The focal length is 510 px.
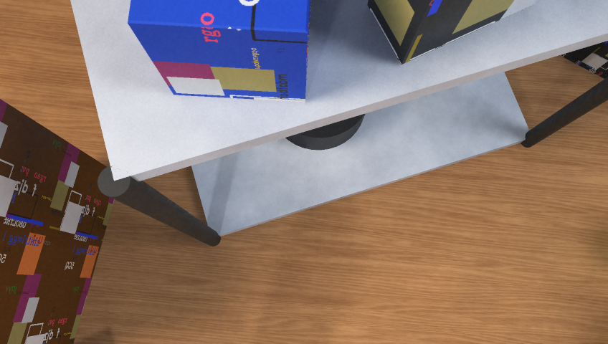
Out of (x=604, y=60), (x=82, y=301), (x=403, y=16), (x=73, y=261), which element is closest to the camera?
(x=403, y=16)

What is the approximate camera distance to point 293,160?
57.0cm

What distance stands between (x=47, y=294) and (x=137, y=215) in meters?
0.132

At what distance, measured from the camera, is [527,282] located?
0.557 meters

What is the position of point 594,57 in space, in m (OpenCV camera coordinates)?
(0.332, -0.131, 0.587)

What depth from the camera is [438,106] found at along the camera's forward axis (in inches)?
23.07

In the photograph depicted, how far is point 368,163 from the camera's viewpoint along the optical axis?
1.872 feet

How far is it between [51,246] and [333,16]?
12.93 inches

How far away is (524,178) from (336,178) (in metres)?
0.214

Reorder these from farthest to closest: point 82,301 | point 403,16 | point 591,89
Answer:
point 82,301 → point 591,89 → point 403,16

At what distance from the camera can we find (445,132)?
579 millimetres

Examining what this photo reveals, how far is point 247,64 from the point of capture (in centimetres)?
22.8

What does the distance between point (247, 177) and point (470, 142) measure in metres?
0.252

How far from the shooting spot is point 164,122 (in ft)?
0.877

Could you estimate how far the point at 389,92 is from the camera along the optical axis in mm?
272

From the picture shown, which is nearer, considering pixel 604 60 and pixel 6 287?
pixel 6 287

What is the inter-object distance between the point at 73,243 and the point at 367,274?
300mm

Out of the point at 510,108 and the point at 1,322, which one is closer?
the point at 1,322

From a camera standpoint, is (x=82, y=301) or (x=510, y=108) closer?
(x=82, y=301)

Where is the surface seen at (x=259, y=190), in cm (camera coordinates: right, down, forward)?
(-4.8, 2.1, 56.2)

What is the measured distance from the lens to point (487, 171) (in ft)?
1.916

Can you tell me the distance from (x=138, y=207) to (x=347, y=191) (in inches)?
11.99

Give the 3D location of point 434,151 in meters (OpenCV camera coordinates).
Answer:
(0.145, -0.023, 0.574)
